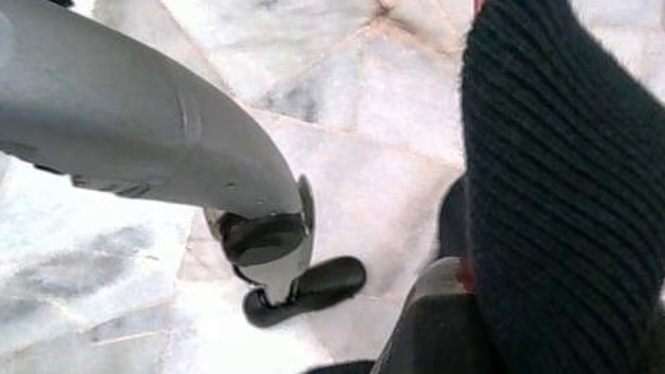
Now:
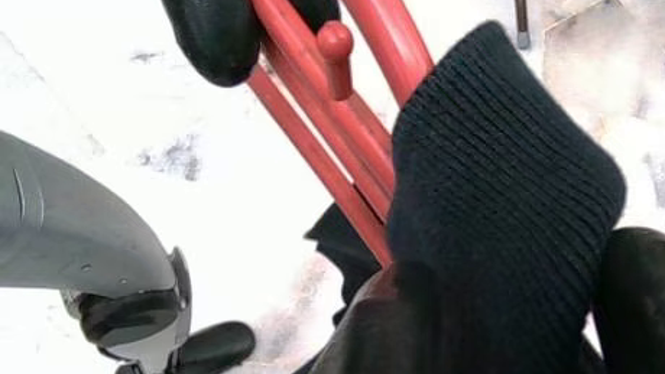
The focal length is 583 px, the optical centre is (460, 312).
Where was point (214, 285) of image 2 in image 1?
[330, 221]
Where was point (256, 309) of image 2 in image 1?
[368, 246]
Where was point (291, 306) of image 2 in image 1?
[400, 244]
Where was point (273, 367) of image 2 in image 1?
[382, 301]
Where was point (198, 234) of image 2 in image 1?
[316, 173]
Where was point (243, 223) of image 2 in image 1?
[357, 162]
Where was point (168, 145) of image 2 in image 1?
[289, 87]
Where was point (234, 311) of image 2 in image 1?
[348, 246]
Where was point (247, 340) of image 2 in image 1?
[359, 274]
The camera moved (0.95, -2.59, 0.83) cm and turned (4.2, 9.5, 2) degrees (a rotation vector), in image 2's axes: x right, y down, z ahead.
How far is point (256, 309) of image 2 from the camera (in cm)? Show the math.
Same point in image 1: (368, 246)
Lens distortion: small
Without the rotation = (368, 246) rotated by (-4.2, -9.5, -2) degrees = (264, 292)
Shift in y = 292 - 309 = -17 px
Pixels from centre = 292 - 312 = -20 px
Depth = (focal length * move down - pixels from centre * move ahead) / shift = (583 * (-2.59) - (-20) * 0.83) / (-17) = (-1509.97 - (-16.6)) / (-17) = -1493.37 / (-17) = 87.8 cm
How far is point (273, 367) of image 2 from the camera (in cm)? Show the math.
Same point in image 1: (382, 301)
Lens distortion: small
Without the rotation = (382, 301) rotated by (-4.2, -9.5, -2) degrees = (281, 349)
Shift in y = 349 - 367 = -18 px
Pixels from centre = 349 - 312 = 37 px
Depth = (focal length * move down - pixels from centre * move ahead) / shift = (583 * (-2.59) - 37 * 0.83) / (-18) = (-1509.97 - 30.71) / (-18) = -1540.68 / (-18) = 85.6 cm
